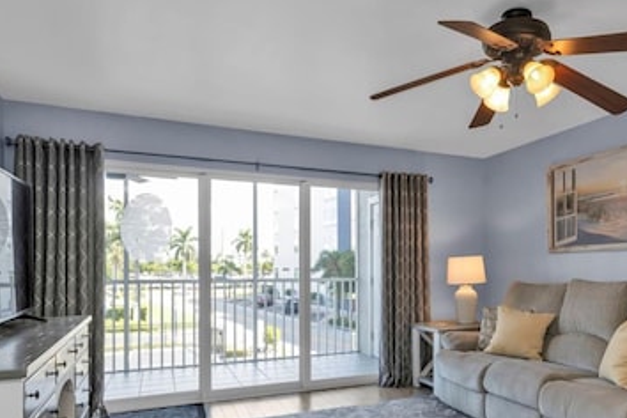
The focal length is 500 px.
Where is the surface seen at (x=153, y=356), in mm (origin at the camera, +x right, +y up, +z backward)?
(-1551, -1501, -5223)

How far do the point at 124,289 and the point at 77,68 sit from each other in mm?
2005

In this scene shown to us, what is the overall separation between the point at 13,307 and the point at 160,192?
5.97ft

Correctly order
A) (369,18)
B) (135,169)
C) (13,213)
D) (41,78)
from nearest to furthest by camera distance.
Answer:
(369,18) < (13,213) < (41,78) < (135,169)

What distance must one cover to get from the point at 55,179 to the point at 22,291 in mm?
1197

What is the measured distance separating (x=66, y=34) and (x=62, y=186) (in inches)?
58.6

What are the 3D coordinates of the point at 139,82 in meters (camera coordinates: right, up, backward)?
(-1.12, 0.82, -3.79)

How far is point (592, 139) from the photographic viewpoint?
3971 millimetres

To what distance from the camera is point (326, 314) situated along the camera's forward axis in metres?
5.38

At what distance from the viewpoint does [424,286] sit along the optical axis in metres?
5.02

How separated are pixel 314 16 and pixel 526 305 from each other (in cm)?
295

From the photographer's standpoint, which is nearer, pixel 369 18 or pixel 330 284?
pixel 369 18

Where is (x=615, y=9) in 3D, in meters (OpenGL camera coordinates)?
(1.46, 0.96, -2.31)

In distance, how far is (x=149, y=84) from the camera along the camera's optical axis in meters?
3.81

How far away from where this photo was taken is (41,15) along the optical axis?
2920 millimetres

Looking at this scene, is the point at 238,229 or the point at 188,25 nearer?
the point at 188,25

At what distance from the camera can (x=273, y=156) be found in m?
4.89

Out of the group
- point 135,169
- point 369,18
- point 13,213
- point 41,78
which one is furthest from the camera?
point 135,169

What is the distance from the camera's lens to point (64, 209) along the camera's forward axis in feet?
13.9

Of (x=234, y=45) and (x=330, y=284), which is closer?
(x=234, y=45)

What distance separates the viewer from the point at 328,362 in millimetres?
5465

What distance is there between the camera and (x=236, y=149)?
15.8 ft

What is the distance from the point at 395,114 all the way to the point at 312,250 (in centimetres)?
165
